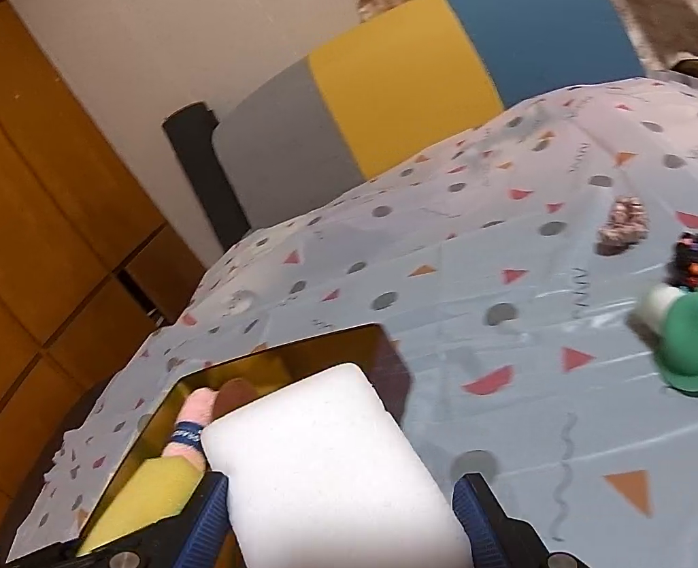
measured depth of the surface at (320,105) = 99.7 cm
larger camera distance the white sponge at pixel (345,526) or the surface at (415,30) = the surface at (415,30)
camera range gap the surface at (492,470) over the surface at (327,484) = 11.8 cm
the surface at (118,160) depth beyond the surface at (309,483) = 134.5 cm
